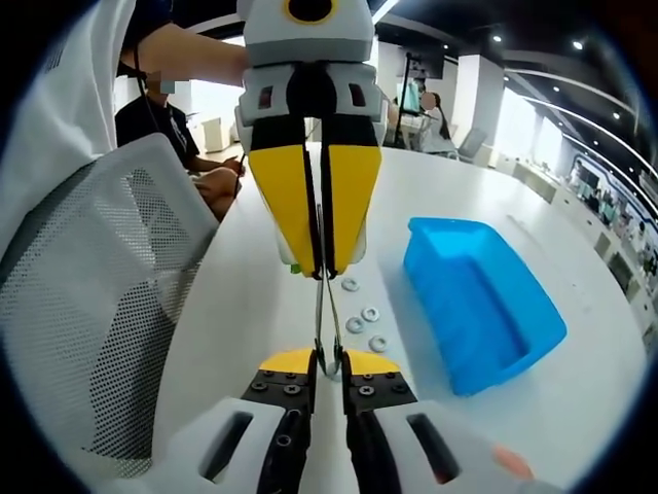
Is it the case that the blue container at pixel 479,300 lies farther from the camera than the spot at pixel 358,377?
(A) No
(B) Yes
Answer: (B) Yes
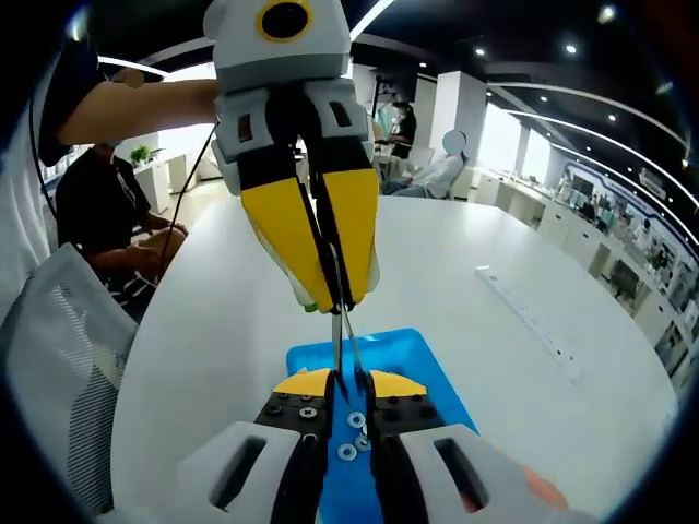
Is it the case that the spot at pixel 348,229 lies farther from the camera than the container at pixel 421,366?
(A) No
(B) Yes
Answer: (A) No
